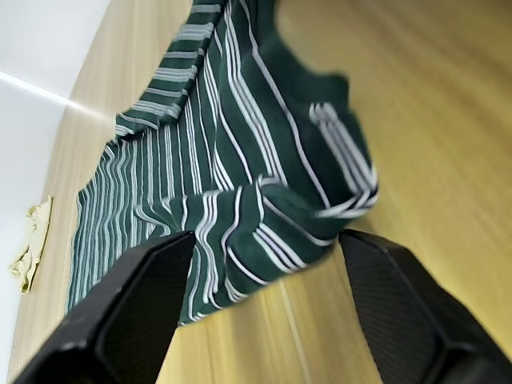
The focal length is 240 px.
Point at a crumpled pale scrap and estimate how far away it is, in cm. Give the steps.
Pixel: (28, 244)
Edges: (19, 282), (45, 202)
Apparent size = √((45 - 19)² + (282 - 202)²) = 84 px
Physical size ≈ 19.9 cm
Distance = focal length · physical size / apparent size = 240 · 19.9 / 84 = 56.9 cm
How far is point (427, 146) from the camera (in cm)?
9.5
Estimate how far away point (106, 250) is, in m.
0.277
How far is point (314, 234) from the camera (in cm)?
10.2
